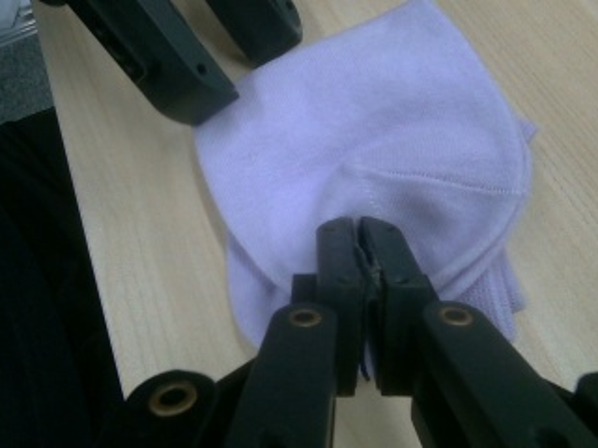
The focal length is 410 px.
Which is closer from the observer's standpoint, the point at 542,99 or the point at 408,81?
the point at 408,81

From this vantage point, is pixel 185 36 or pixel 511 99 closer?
pixel 185 36

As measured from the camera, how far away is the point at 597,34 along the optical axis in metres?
0.14

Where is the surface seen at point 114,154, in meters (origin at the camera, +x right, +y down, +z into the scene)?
(-0.063, -0.024, 0.142)

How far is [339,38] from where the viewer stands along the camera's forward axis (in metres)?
0.12

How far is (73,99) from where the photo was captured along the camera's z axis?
15.1 centimetres

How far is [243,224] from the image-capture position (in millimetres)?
98

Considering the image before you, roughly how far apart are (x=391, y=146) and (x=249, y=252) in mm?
42

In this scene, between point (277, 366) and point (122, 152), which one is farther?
point (122, 152)

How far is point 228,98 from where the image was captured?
4.18 inches

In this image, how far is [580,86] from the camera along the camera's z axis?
0.430 feet

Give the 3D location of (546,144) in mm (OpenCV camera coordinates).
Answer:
(79, -25, 126)

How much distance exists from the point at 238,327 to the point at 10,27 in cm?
137.9

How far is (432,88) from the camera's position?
0.10m

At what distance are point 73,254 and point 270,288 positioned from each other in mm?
185

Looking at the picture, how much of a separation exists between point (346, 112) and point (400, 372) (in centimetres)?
6.1

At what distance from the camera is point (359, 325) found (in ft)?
0.23

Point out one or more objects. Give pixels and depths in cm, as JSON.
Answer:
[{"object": "cloth", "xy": [370, 120], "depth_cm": 9.8}]
